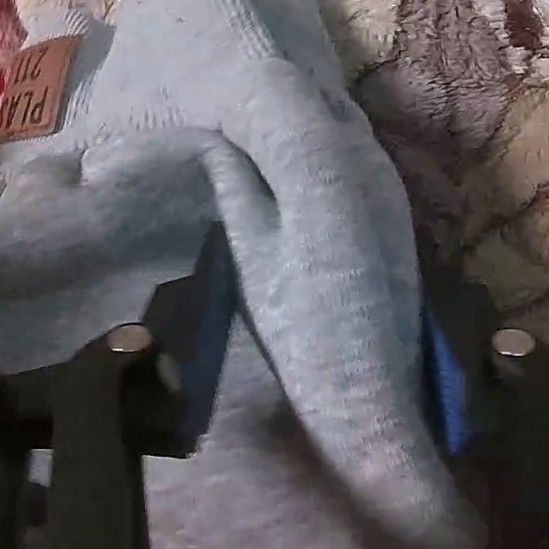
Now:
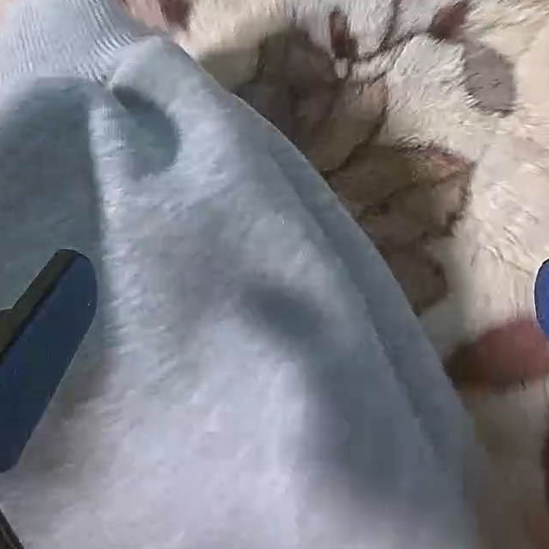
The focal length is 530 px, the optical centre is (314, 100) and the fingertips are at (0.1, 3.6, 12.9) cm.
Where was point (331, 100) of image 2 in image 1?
[502, 107]
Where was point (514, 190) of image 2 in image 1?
out of view
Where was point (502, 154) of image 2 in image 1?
out of view
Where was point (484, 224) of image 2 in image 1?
out of view
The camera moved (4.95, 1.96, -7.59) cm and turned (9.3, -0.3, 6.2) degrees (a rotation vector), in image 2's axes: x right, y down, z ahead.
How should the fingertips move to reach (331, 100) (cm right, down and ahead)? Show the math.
Same point in image 1: (502, 107)
Lens distortion: small
With the camera's turn undone = (502, 107) rotated by (-9.3, 0.3, -6.2) degrees = (512, 173)
Disparity in x = 512 − 331 = 181 px
Pixels from centre = 512 − 314 = 198 px
Depth = (focal length × move right − pixels from centre × move ahead) ÷ disparity = (530 × 4.95 − 198 × (-7.59)) ÷ 181 = (2623.5 − (-1502.82)) ÷ 181 = 4126.32 ÷ 181 = 22.8 cm
Right of the camera = (x − centre x) × depth ÷ focal length = (331 − 314) × 22.8 ÷ 530 = 0.7 cm
Down from the camera = (y − centre y) × depth ÷ focal length = (100 − 100) × 22.8 ÷ 530 = 0.0 cm
Offset = (right, down, depth) − fingertips = (0.7, 0.0, 22.8) − (0.1, 3.6, 12.9) = (0.6, -3.6, 9.9) cm
Between the fingers? no
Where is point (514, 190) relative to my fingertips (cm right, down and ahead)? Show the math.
Same point in image 1: out of view, so can't triangulate
Depth by eye ≈ 17.3 cm
Right of the camera ≈ 7.0 cm
Down from the camera ≈ 3.1 cm
Offset = (right, down, depth) − fingertips = (7.0, 3.1, 17.3) − (0.1, 3.6, 12.9) = (6.9, -0.5, 4.4) cm
Between the fingers? no
